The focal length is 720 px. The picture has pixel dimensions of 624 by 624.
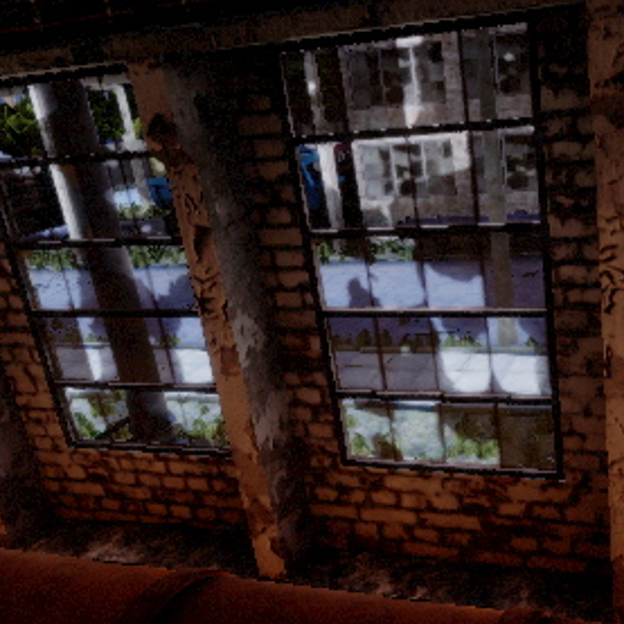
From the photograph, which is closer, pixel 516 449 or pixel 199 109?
pixel 199 109

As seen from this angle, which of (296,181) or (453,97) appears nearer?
(296,181)

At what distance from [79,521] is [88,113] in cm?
614

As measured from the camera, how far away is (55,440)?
11728mm

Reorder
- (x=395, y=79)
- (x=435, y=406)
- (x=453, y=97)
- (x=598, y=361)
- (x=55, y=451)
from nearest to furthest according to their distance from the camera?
(x=598, y=361), (x=55, y=451), (x=435, y=406), (x=453, y=97), (x=395, y=79)

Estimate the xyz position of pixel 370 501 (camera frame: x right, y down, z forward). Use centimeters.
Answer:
(81, 247, 943)

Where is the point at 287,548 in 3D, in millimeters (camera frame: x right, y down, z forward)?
(-250, 3028, 9443)

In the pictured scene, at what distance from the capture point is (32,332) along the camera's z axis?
439 inches

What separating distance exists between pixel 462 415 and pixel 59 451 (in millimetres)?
7027

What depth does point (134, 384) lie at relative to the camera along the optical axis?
10.7 meters

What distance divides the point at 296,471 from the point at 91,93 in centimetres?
5888

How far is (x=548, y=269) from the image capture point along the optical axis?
733 centimetres

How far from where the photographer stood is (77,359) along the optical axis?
21.8 m

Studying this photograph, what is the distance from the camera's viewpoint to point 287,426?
9.46 m

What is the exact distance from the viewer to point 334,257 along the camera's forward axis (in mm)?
28360

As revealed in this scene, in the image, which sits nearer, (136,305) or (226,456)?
(226,456)

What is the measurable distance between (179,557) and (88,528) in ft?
6.61

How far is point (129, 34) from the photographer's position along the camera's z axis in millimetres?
7588

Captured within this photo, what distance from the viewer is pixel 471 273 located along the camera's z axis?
2368cm

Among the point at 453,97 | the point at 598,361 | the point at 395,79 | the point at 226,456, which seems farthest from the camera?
the point at 395,79

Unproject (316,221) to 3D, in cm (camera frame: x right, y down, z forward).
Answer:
(41, -392, 3206)

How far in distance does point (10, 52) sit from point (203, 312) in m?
3.29

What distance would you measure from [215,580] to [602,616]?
438 centimetres
